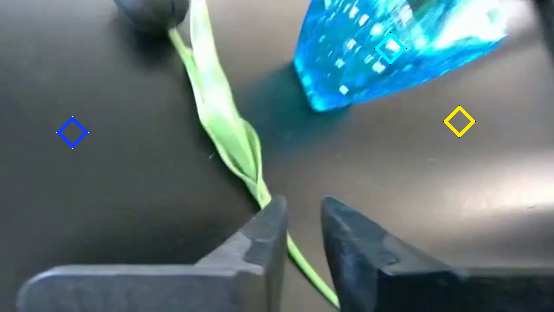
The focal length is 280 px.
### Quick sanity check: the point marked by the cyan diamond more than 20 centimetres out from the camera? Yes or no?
no

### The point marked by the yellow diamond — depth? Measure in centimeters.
26.9 centimetres

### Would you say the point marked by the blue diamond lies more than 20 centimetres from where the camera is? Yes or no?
no

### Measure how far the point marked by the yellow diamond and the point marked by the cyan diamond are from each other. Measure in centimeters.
20.3 centimetres

